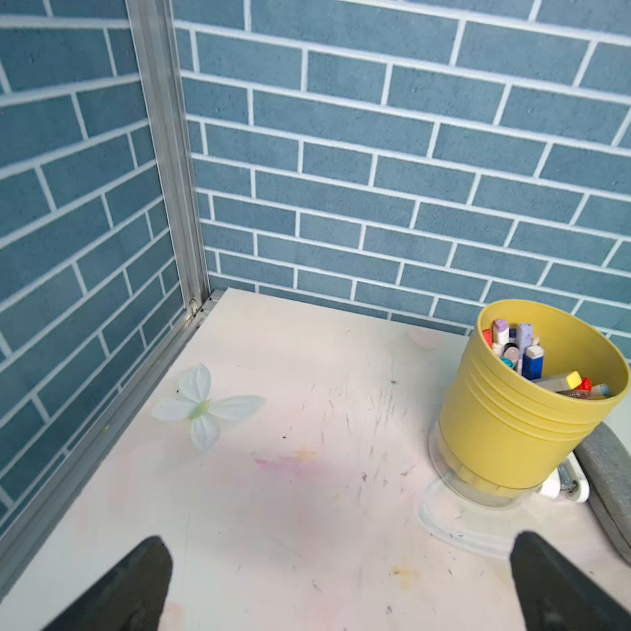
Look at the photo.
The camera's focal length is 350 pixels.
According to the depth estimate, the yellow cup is 26.6 cm from the camera.
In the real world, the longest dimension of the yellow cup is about 16.7 cm.
